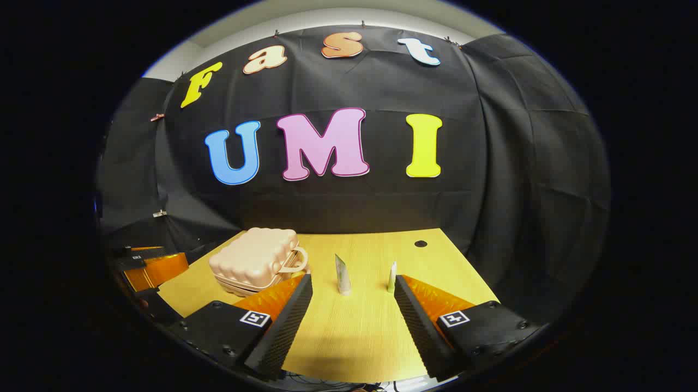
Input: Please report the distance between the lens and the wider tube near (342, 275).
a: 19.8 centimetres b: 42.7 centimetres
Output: b
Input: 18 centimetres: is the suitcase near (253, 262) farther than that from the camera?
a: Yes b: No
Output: a
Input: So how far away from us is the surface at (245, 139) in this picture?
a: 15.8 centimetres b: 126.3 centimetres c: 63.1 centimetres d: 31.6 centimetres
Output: c
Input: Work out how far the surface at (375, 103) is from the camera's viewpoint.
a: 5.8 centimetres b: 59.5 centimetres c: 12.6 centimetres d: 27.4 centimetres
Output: b
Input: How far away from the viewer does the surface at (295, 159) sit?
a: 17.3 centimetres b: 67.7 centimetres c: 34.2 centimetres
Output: b
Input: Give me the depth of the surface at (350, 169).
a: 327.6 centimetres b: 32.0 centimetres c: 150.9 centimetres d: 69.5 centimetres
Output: d
